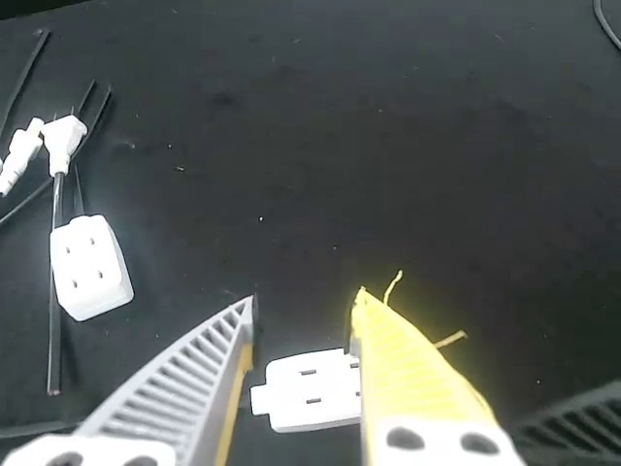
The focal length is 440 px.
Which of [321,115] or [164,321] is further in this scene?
[321,115]

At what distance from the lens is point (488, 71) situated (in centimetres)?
35.0

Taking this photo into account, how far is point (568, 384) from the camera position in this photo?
0.717 feet

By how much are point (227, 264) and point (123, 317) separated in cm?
6.0

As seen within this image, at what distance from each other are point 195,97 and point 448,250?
208 millimetres

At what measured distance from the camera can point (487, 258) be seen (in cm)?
25.8

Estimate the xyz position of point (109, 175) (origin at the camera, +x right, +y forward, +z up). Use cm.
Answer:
(-12.1, 28.2, 3.3)

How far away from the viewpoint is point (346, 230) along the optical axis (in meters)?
0.266

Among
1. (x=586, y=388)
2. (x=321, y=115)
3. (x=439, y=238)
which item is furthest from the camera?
(x=321, y=115)

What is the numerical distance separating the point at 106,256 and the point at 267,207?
0.312ft

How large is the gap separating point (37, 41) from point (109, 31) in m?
0.057

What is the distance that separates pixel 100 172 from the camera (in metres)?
0.283

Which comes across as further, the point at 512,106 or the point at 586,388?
the point at 512,106

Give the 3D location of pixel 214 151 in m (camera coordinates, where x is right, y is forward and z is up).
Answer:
(-0.057, 0.297, 0.050)

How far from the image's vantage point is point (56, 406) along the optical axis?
0.205 metres

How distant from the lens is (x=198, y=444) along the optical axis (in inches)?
3.06

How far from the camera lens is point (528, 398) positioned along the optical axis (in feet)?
0.706
